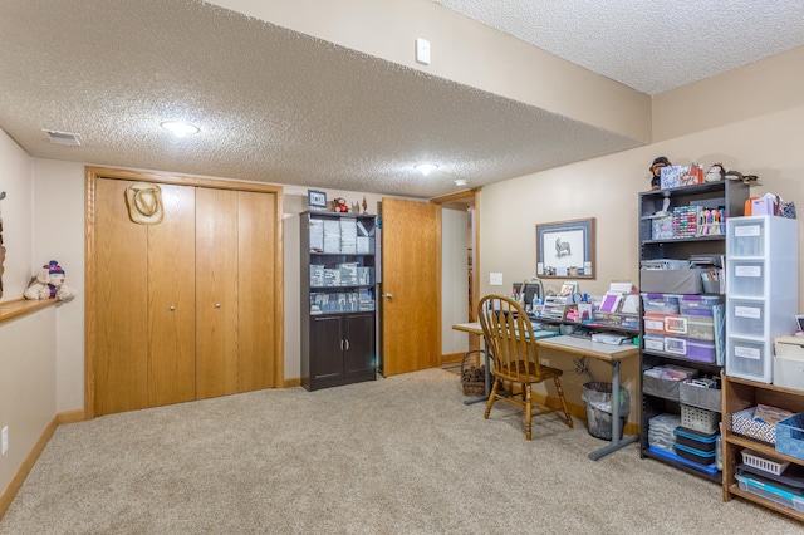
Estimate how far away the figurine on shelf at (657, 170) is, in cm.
267.4
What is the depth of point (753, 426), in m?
2.100
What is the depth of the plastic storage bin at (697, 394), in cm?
230.9
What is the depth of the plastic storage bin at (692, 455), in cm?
237.2
